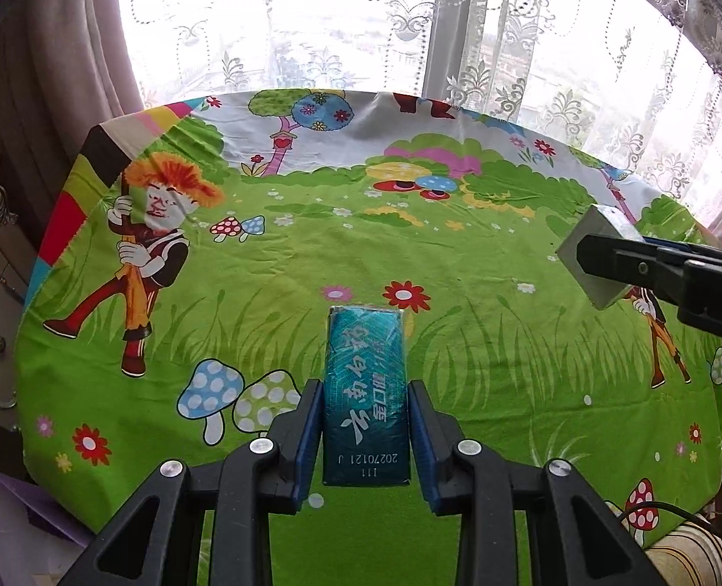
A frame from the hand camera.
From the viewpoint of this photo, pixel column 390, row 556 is 5.4 inches away.
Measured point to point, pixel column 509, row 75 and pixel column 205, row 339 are 23.8 inches apart.
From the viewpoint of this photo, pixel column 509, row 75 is 15.9 inches away.
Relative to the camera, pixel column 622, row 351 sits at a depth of 9.2 inches.
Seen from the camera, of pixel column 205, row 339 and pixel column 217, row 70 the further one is pixel column 217, row 70.
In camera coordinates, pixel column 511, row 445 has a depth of 7.2 inches.
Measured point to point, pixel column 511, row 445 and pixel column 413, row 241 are 8.2 inches apart.
